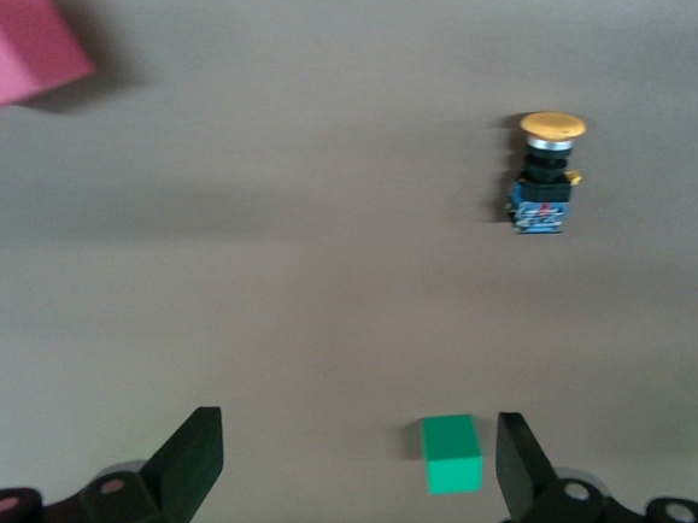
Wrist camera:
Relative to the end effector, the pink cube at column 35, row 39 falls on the left.
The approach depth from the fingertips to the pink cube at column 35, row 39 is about 3.8 inches.
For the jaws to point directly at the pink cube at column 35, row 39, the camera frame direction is up.
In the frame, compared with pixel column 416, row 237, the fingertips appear lower.
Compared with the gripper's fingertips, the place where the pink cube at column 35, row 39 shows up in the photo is higher.
